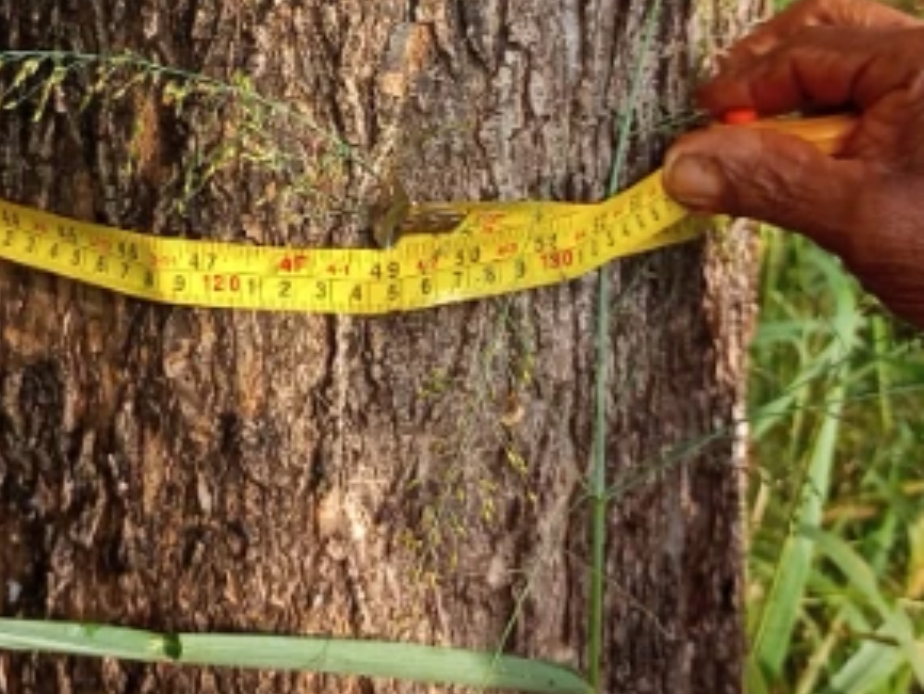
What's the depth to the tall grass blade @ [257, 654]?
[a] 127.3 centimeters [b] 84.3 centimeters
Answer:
[b]
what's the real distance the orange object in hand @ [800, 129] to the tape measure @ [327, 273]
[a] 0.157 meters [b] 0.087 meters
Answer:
[a]
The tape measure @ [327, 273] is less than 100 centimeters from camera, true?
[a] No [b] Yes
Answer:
[b]
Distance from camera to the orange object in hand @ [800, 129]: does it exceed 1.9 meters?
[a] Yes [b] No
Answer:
[b]
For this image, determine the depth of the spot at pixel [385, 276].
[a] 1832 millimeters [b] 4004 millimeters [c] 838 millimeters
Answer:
[c]
